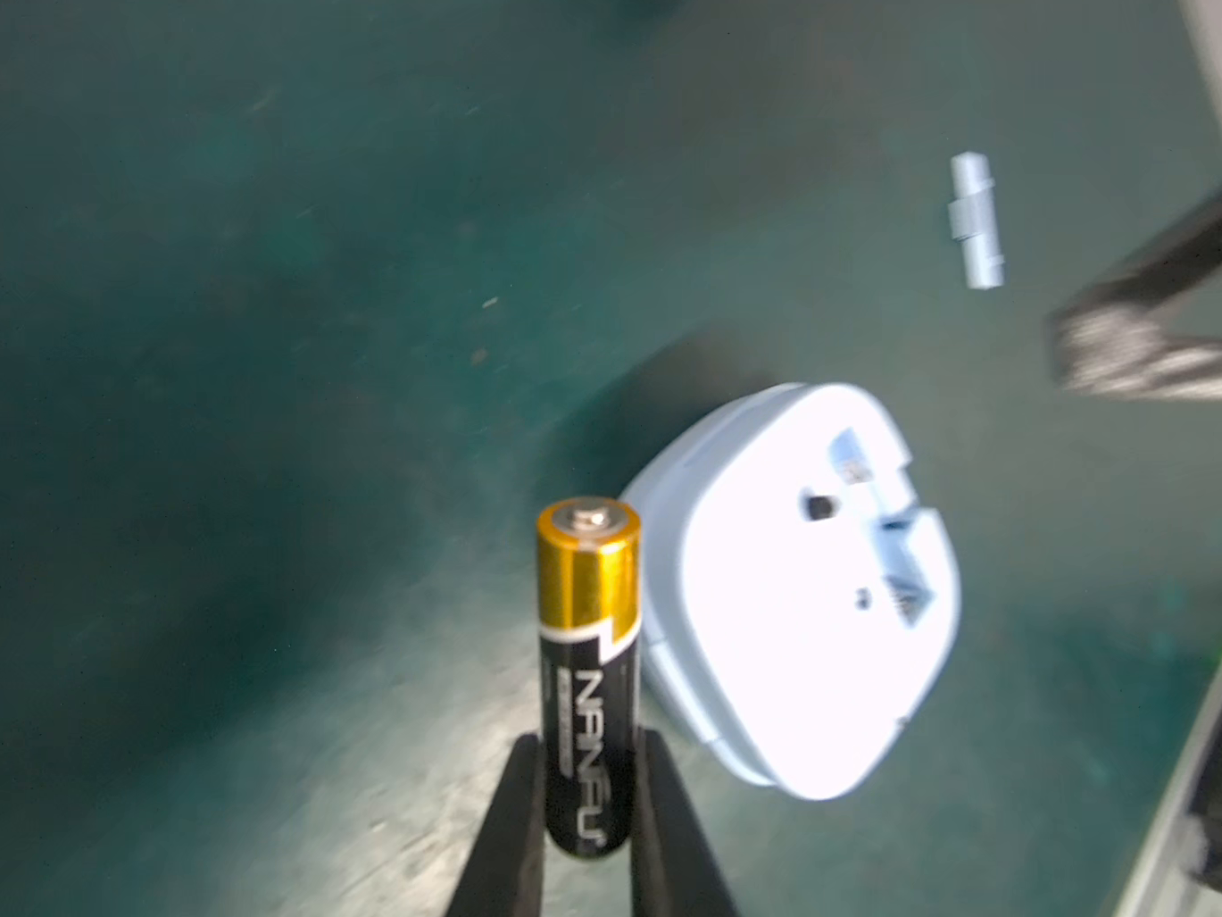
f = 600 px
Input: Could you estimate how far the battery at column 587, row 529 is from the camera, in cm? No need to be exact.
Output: Roughly 8 cm from the viewpoint.
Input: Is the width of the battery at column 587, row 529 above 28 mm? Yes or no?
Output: No
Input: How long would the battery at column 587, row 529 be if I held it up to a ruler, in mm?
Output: That's around 50 mm.
